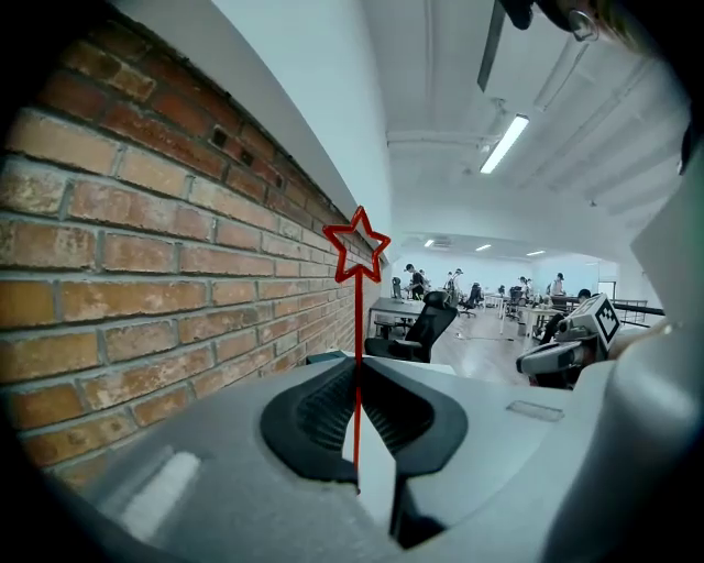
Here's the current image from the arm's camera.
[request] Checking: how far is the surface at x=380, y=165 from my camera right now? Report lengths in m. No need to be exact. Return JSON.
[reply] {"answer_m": 1.17}
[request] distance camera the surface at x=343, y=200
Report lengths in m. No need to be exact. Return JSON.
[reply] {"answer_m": 0.61}
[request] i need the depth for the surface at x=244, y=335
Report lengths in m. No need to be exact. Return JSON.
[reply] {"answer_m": 0.32}
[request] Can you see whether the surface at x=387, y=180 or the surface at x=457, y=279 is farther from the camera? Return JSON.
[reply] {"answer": "surface at x=457, y=279"}
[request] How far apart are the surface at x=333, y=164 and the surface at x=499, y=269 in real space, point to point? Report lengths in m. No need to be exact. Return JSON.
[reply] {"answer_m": 5.57}
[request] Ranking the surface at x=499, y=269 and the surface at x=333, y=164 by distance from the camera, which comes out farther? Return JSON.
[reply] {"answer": "surface at x=499, y=269"}
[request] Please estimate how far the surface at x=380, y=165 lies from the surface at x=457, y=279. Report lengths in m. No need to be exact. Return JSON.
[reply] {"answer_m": 4.25}
